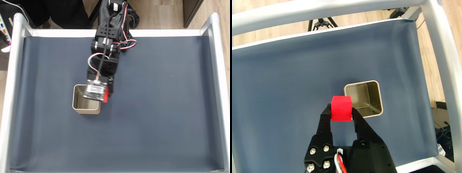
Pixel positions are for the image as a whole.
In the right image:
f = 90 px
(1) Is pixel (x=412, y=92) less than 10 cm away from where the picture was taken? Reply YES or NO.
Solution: NO.
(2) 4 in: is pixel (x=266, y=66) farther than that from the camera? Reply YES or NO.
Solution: YES.
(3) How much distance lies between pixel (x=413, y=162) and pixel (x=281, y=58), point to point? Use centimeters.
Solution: Measured in 3D, the distance from pixel (x=413, y=162) to pixel (x=281, y=58) is 48.9 cm.
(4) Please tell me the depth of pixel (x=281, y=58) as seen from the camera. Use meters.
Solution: From the lens, pixel (x=281, y=58) is about 0.243 m away.
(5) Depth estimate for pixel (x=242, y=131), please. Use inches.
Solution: The distance from the camera to pixel (x=242, y=131) is 8.9 in.
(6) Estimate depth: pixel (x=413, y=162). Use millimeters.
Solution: Pixel (x=413, y=162) lies at roughly 266 mm from the camera.
